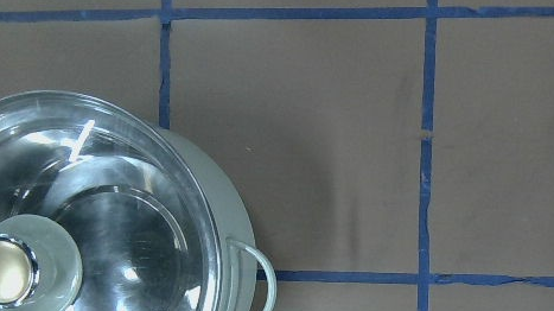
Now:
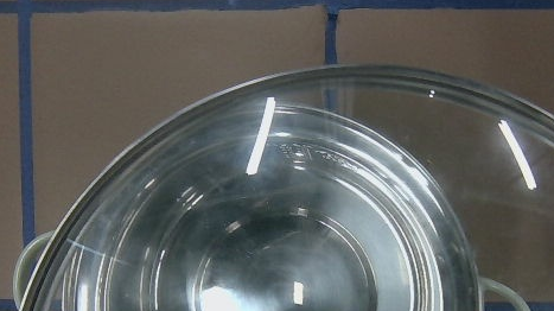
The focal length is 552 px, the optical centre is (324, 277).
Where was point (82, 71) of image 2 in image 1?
out of view
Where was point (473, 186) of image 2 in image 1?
[286, 171]
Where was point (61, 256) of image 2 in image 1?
out of view
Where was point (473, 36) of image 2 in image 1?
[284, 42]
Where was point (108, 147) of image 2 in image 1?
out of view
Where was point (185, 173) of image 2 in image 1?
out of view
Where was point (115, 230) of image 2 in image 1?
out of view
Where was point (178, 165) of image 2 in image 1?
out of view
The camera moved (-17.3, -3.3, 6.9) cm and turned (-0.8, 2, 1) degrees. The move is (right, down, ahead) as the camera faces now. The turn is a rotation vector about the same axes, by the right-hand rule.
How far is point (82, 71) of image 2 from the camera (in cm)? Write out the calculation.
In image 1: out of view, so can't triangulate
Depth ≈ 43.5 cm
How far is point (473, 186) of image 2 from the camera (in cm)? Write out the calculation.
In image 1: (286, 171)
Lens distortion: small
With the camera's turn undone = (286, 171) rotated by (0.8, -2, -1) degrees = (265, 163)
Parallax in x = 265 - 473 = -208 px
Pixels from centre = 265 - 324 = -59 px
Depth = (focal length · move right - pixels from centre · move ahead) / parallax = (552 · (-17.3) - (-59) · 6.9) / (-208) = (-9549.6 - (-407.1)) / (-208) = -9142.5 / (-208) = 44.0 cm
